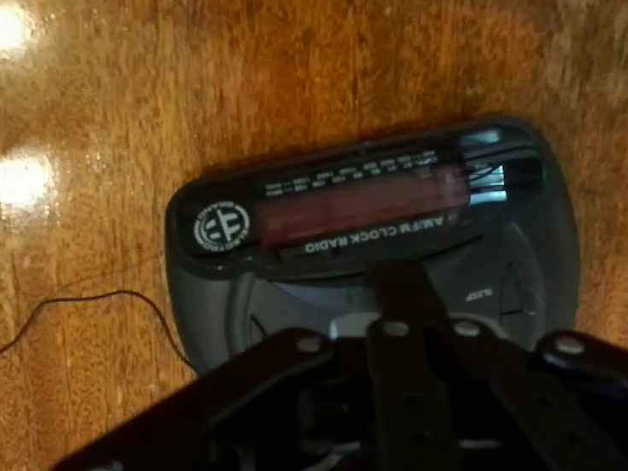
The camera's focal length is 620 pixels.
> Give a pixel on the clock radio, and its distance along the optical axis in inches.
(359, 209), 8 inches
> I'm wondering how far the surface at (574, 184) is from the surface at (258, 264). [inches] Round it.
5
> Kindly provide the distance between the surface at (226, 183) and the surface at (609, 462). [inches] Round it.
6
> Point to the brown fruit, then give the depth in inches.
can't see any brown fruit
